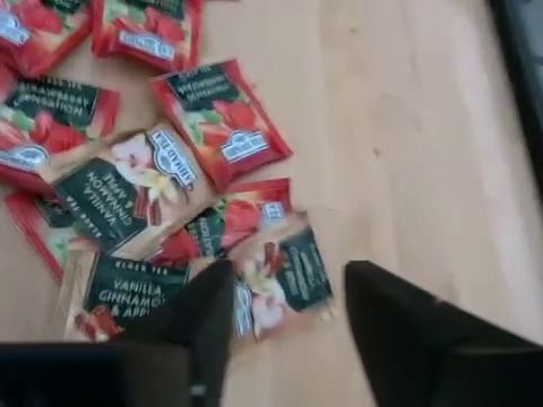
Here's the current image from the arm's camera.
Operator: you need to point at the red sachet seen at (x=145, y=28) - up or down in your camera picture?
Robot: In the picture, up.
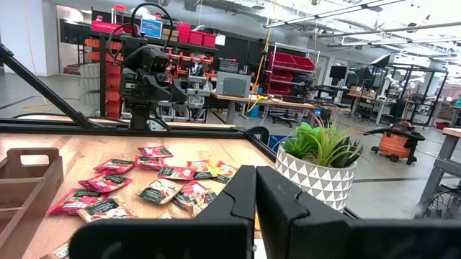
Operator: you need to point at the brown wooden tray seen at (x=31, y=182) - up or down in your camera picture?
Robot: In the picture, down.
